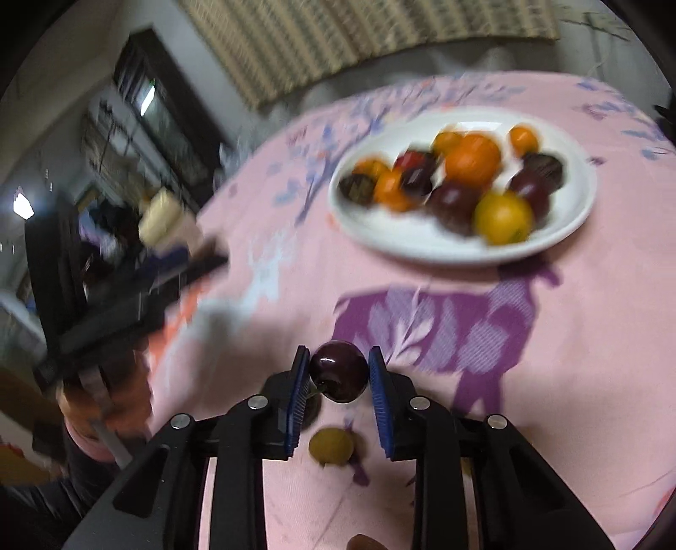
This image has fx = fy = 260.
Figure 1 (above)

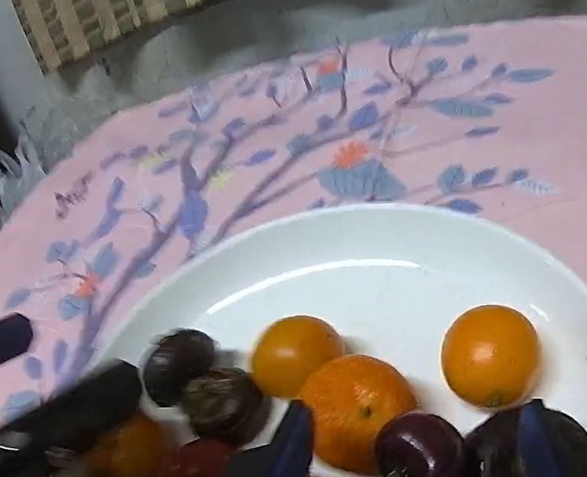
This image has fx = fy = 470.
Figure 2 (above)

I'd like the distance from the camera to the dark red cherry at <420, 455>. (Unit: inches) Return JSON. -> {"value_in": 4.7}
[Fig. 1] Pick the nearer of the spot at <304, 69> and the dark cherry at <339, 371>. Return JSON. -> {"value": "dark cherry at <339, 371>"}
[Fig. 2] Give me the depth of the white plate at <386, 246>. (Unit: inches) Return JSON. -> {"value_in": 8.9}
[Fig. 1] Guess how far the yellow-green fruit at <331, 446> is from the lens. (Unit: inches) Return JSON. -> {"value_in": 4.7}
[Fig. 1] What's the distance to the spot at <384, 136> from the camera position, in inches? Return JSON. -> {"value_in": 11.2}
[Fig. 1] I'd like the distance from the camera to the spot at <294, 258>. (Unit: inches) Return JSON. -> {"value_in": 10.2}
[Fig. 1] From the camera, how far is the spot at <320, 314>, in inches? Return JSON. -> {"value_in": 8.0}
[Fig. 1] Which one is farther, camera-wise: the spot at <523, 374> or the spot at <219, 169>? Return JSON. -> {"value": "spot at <219, 169>"}
